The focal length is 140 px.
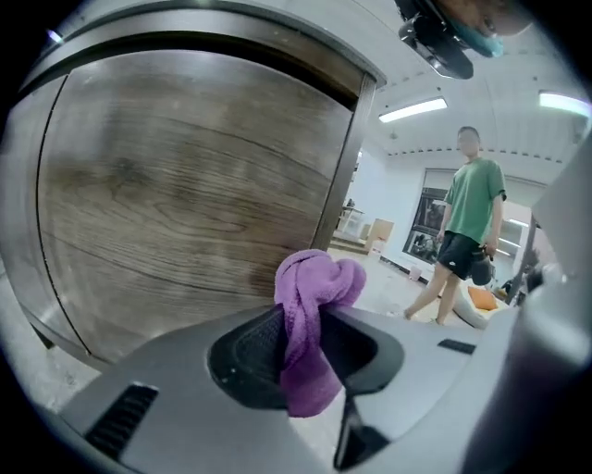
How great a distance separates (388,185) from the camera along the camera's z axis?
3310 millimetres

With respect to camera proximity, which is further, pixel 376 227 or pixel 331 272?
pixel 376 227

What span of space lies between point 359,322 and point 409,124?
140.75 inches

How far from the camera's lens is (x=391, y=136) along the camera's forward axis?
2.09 meters

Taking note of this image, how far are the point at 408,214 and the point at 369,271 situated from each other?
2.06 m

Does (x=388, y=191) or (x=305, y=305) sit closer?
(x=305, y=305)

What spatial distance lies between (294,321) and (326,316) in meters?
0.02

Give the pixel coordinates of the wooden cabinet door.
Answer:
(176,194)

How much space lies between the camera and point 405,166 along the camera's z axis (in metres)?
2.90

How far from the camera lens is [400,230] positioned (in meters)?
2.96

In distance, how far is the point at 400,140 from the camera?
244.3 cm

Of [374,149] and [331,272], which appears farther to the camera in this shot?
[374,149]

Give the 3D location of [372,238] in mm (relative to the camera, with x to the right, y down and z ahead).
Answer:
(2033, 62, 3589)

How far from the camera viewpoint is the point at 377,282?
5.475 ft

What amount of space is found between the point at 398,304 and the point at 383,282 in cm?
53.8

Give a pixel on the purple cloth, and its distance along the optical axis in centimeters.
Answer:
(313, 282), 9.3 centimeters

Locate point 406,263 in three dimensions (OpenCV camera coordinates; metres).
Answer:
(2.480, 0.627, 2.715)

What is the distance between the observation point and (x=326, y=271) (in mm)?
97

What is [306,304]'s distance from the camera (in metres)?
0.09
